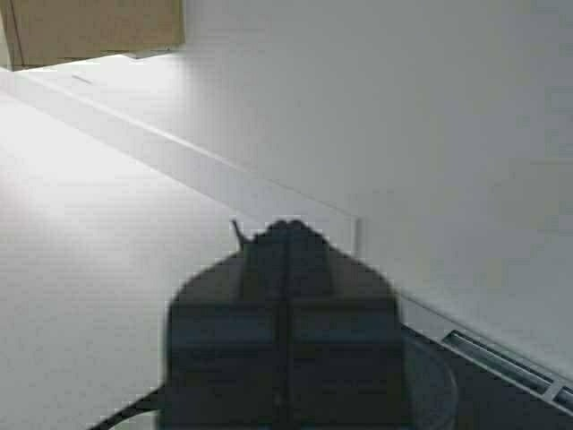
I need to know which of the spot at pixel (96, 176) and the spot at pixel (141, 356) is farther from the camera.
spot at pixel (96, 176)

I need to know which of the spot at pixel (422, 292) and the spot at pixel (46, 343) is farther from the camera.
spot at pixel (422, 292)

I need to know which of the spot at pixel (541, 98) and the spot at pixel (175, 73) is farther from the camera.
spot at pixel (175, 73)

